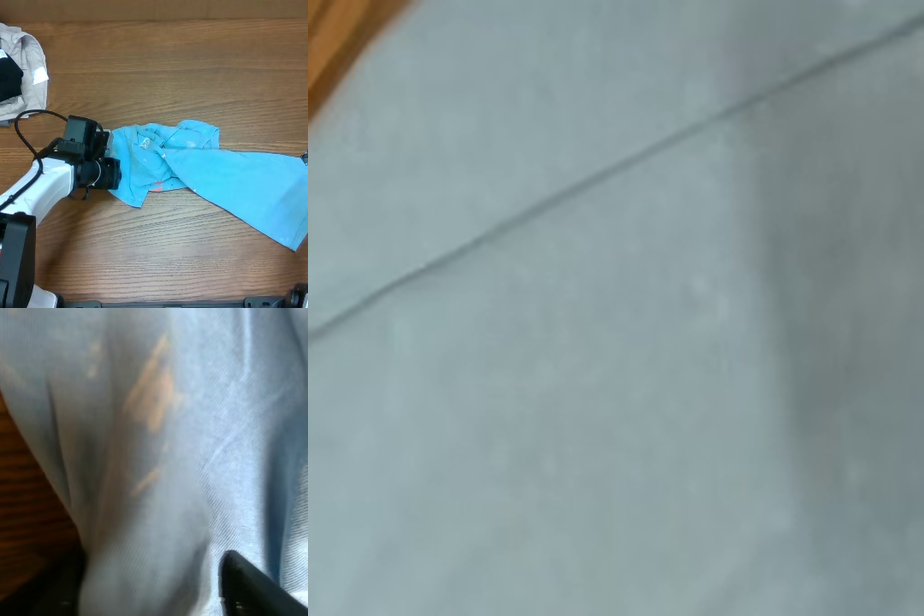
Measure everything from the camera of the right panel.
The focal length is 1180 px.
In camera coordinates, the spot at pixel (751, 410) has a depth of 24 cm.
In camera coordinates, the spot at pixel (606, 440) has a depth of 25 cm.
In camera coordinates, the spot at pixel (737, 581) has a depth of 25 cm.
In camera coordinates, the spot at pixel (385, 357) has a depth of 26 cm.
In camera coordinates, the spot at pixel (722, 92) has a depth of 22 cm.
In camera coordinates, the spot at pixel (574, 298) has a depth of 24 cm.
